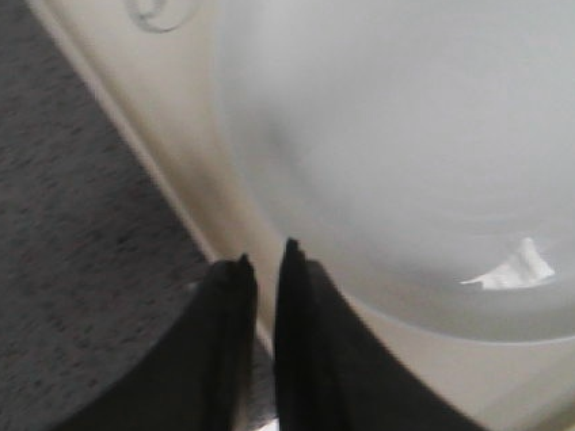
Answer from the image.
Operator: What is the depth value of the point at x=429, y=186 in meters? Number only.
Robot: 0.245
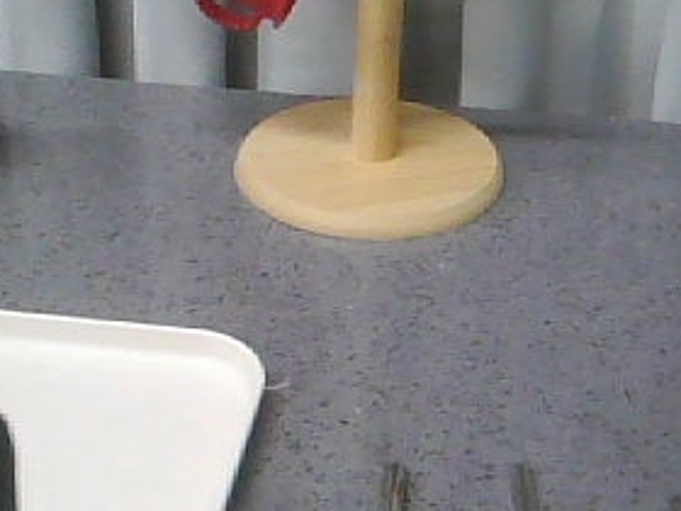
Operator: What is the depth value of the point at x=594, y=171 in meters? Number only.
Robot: 0.679
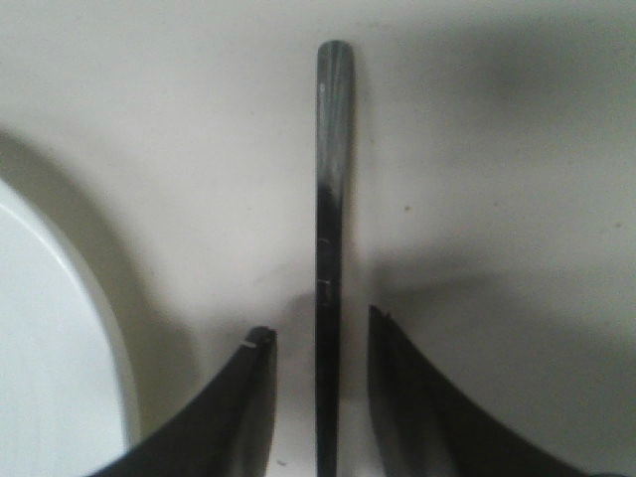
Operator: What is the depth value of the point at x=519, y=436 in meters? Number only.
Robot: 0.070
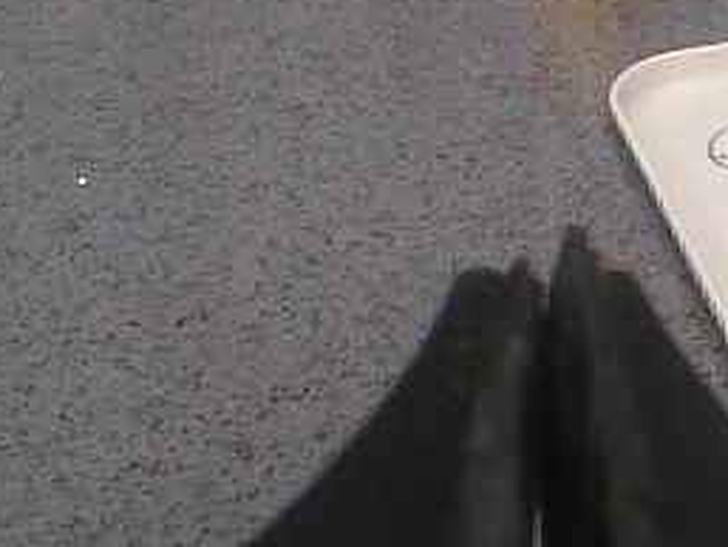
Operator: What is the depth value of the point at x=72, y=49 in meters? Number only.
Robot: 0.617
